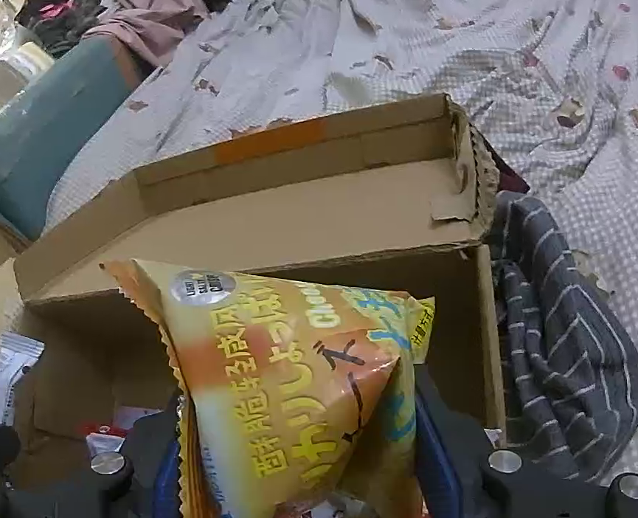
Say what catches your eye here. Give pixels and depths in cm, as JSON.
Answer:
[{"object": "yellow bag", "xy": [293, 405], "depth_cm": 9.3}]

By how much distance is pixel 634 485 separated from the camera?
0.204 feet

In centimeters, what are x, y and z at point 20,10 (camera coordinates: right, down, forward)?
(-69.3, -58.5, 77.6)

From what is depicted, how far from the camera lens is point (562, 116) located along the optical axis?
393mm

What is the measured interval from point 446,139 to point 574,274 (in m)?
0.145

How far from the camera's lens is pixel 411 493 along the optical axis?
0.095m

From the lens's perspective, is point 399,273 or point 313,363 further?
point 399,273

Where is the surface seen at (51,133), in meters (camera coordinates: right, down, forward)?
(-0.394, -0.187, 0.573)

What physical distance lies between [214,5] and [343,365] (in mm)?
1233

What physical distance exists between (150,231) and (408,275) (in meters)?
0.229

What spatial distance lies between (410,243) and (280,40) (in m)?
0.784

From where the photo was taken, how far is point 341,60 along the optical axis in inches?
24.05

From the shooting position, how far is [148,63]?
0.844 metres

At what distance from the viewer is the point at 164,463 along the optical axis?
0.078 meters

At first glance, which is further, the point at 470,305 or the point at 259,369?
the point at 470,305

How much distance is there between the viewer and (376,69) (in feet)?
1.704

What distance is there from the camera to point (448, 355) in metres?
0.255

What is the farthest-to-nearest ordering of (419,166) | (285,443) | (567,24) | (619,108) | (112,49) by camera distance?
(112,49) > (567,24) > (619,108) > (419,166) > (285,443)
